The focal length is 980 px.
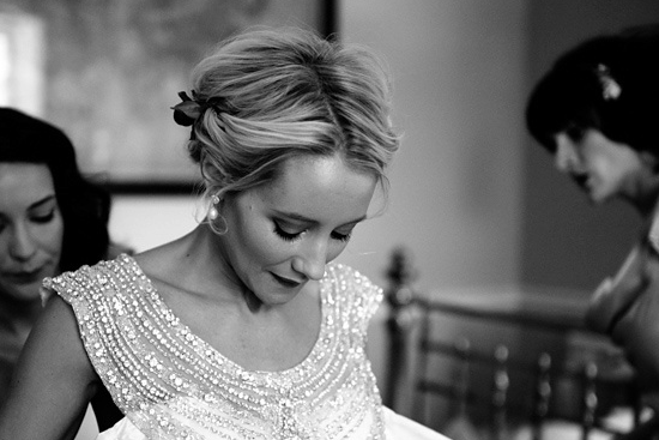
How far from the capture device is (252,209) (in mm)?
1313

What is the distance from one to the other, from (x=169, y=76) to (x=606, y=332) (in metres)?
3.00

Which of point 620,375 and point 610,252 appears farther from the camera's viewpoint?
point 610,252

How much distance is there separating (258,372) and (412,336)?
416cm

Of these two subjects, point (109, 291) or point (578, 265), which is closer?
point (109, 291)

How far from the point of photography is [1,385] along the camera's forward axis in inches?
75.9

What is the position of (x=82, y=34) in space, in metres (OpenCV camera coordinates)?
(-1.11, -0.83, 4.39)

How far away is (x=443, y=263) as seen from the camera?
5652mm

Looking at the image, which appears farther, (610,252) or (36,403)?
(610,252)

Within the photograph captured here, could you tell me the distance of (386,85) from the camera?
1.40m

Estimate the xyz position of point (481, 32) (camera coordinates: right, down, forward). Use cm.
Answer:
(86, -106, 572)

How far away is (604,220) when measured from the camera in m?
5.35

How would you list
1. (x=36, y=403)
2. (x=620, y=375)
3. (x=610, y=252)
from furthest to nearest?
(x=610, y=252), (x=620, y=375), (x=36, y=403)

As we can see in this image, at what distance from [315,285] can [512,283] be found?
14.7ft

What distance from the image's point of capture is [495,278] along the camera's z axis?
5885 millimetres

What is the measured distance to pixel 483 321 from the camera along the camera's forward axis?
568 centimetres

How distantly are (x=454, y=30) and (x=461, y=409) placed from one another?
6.92 feet

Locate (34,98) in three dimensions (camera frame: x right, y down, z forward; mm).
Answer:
(-1297, -532, 4268)

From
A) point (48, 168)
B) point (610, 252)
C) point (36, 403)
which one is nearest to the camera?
point (36, 403)

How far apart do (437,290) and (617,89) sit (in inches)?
142

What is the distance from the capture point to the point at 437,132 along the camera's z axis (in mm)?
5594

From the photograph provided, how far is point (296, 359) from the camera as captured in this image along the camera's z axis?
1.46 meters

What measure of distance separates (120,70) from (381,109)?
132 inches
